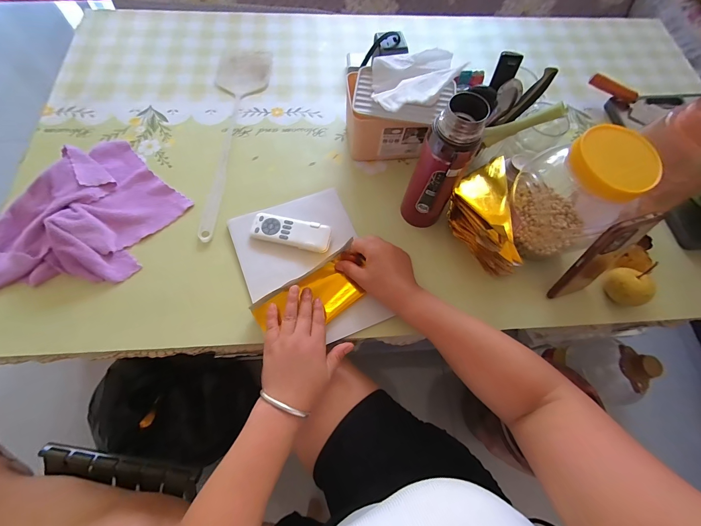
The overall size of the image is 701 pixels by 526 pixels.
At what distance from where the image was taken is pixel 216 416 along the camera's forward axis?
702mm

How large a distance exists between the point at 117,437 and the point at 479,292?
0.80 m

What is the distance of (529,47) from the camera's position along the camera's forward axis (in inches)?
27.99

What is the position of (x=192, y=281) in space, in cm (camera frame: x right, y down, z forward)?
(-24.6, 2.8, 47.7)

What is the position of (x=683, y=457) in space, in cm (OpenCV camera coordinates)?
(99.6, 58.3, 91.9)

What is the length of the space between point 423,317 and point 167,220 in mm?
436

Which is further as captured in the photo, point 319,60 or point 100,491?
point 319,60

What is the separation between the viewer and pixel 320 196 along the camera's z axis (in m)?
0.53

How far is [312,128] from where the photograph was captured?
1.967ft

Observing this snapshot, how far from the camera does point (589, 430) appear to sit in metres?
0.29

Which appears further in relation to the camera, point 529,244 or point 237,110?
point 237,110

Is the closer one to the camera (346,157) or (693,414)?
(346,157)

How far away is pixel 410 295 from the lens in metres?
0.41

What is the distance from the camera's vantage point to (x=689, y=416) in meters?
0.92

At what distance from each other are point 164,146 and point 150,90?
0.15m

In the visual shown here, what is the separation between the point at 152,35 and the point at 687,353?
1.66 m

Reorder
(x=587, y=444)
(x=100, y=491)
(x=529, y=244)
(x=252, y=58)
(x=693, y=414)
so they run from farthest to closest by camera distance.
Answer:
(x=693, y=414)
(x=252, y=58)
(x=100, y=491)
(x=529, y=244)
(x=587, y=444)

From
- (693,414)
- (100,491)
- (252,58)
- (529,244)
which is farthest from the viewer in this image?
(693,414)

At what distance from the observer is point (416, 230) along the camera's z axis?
52.7 centimetres

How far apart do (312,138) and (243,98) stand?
0.571 feet

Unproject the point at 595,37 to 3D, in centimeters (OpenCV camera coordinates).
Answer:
(59.6, -54.9, 74.6)

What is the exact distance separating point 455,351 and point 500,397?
0.07 meters

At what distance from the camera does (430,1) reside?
3.523ft
